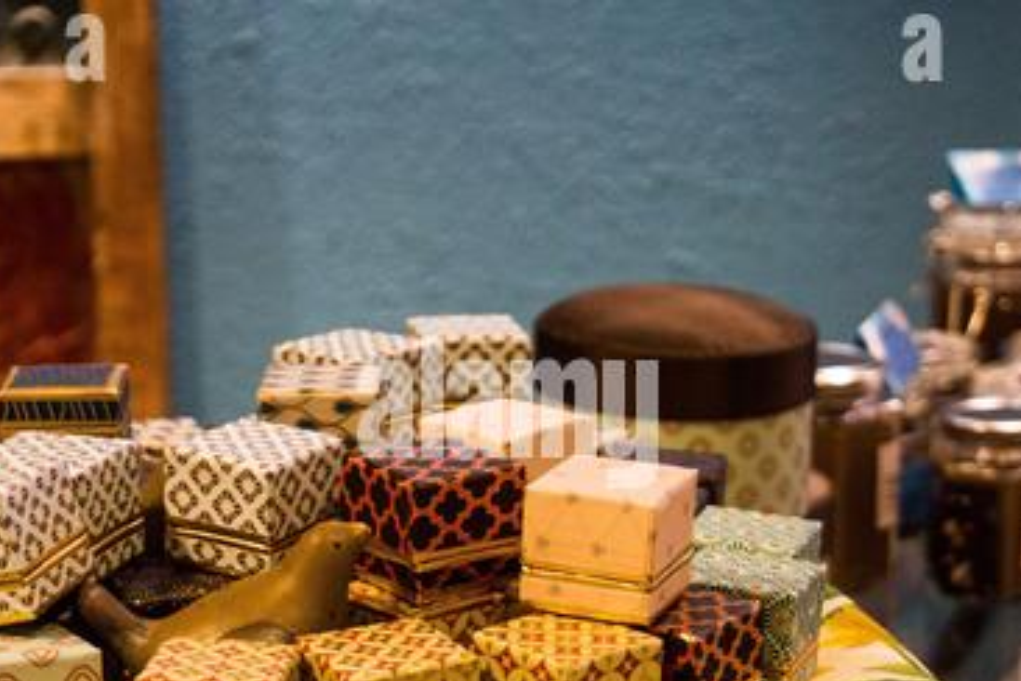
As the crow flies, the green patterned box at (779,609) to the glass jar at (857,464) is 28.6cm.
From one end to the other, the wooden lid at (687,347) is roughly 10.6cm.
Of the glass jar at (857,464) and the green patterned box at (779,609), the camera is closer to the green patterned box.
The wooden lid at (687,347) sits 98.6cm from the camera.
